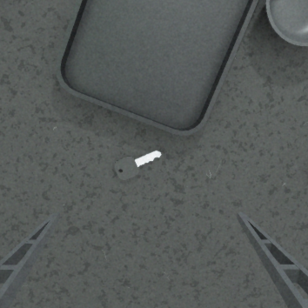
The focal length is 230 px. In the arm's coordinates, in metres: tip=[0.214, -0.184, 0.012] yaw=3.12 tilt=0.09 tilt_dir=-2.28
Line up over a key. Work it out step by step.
Key: pixel (132, 164)
Going straight down, the gripper lands at: (143, 166)
Error right in the picture: about -0.011 m
Error up in the picture: about 0.003 m
Picture right, in the arm's axes = (cos(yaw), sin(yaw)) = (cos(3.12), sin(3.12)) = (-1.000, 0.022)
Picture up, in the arm's axes = (-sin(yaw), cos(yaw)) = (-0.022, -1.000)
Move = error right * picture right + error up * picture up = -0.011 * (-1.000, 0.022) + 0.003 * (-0.022, -1.000) = (0.011, -0.003) m
Target = tip + move = (0.214, -0.184) + (0.011, -0.003) = (0.225, -0.187) m
Length of the move = sqrt(0.011^2 + (-0.003)^2) = 0.011 m
Lined up to begin with (within 0.02 m)? 0.011 < 0.02, so yes
